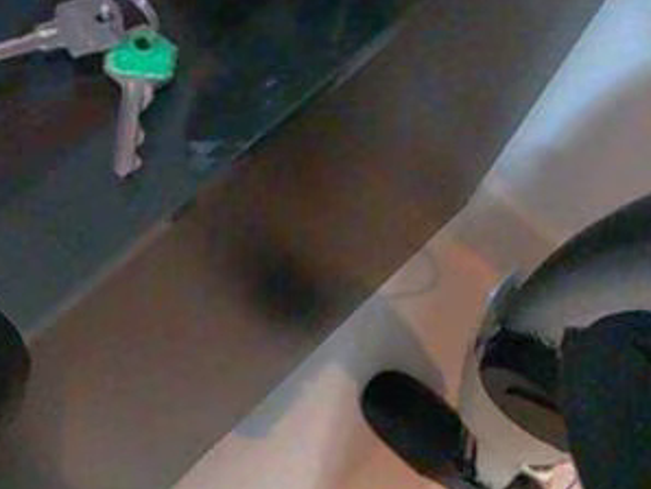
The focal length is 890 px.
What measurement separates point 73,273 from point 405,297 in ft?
1.877

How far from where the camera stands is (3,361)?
0.092 metres

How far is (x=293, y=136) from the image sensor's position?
299 mm

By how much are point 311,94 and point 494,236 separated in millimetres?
565

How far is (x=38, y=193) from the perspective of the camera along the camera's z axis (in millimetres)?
249

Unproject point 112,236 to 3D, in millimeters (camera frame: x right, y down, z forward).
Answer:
(-61, -2, 250)

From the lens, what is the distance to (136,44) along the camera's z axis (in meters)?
0.270

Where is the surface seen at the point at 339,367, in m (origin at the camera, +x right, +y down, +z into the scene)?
(0.011, 0.106, 0.767)

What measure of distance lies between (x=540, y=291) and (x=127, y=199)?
269 mm

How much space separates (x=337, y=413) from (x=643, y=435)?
0.674 meters

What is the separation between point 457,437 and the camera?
29.80 inches

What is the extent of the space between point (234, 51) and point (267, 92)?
1.7 cm

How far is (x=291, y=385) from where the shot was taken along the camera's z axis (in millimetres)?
755

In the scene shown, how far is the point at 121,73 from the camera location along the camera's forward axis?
0.262m

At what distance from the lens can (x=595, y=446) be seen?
0.098 meters

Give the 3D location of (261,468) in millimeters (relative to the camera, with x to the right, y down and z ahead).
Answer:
(-54, 184, 725)

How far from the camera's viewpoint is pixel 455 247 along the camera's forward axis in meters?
0.817

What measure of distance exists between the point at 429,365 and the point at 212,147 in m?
0.548
